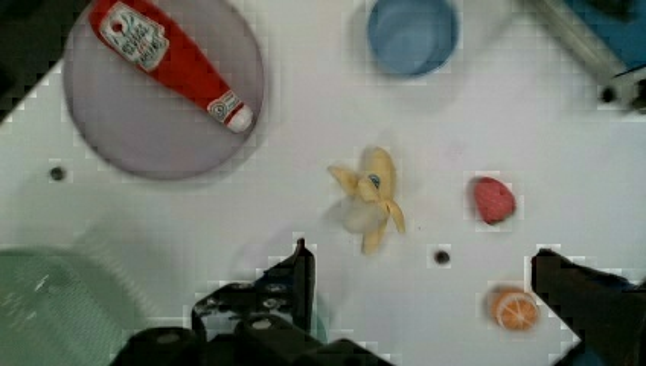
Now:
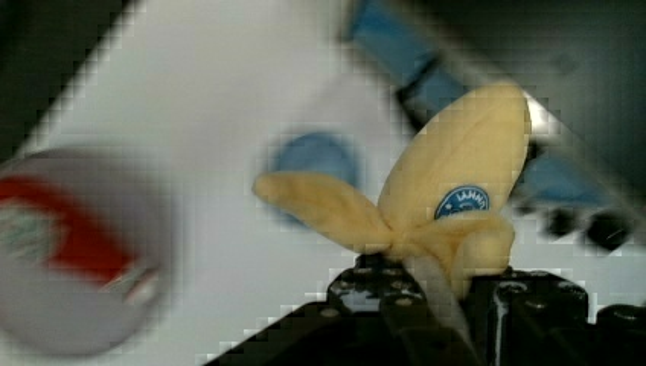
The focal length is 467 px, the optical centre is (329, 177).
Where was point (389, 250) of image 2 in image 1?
moved
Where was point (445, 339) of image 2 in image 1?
on the gripper
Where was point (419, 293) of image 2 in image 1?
on the gripper
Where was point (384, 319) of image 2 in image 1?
on the gripper
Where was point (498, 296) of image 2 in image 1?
on the gripper
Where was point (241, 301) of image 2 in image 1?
out of view
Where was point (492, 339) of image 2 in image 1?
on the gripper
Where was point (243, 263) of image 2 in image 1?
out of view
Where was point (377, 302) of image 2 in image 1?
on the gripper
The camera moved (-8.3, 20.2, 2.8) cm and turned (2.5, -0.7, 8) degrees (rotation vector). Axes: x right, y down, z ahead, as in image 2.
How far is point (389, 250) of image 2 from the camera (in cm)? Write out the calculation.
In image 1: it moved, so can't triangulate
Depth: about 16.1 cm
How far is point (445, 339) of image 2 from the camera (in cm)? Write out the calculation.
In image 1: it moves with the camera, so can't triangulate
Depth: about 8.7 cm
